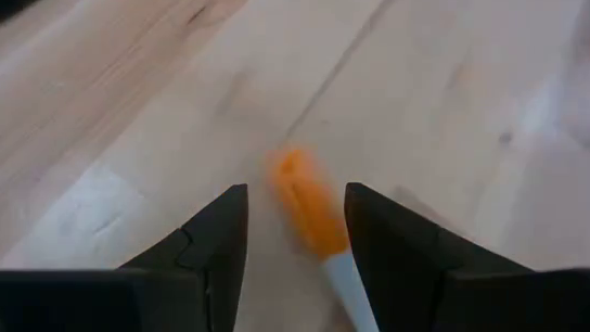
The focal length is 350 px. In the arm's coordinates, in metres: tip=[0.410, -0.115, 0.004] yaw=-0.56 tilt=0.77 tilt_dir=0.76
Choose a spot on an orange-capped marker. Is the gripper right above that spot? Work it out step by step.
Orange-capped marker: pixel (311, 207)
Going straight down, the gripper lands at: (292, 206)
Offset right in the picture ≈ 0.007 m
Offset up in the picture ≈ 0.001 m
Picture right, in the arm's axes = (cos(yaw), sin(yaw)) = (cos(-0.56), sin(-0.56)) = (0.847, -0.531)
Picture up, in the arm's axes = (-sin(yaw), cos(yaw)) = (0.531, 0.847)
Move = offset right * picture right + offset up * picture up = 0.007 * (0.847, -0.531) + 0.001 * (0.531, 0.847) = (0.006, -0.003) m
Target = tip + move = (0.410, -0.115) + (0.006, -0.003) = (0.416, -0.118) m
Length of the move = sqrt(0.006^2 + (-0.003)^2) = 0.007 m
Lined up (within 0.02 m)? 0.007 < 0.02, so yes
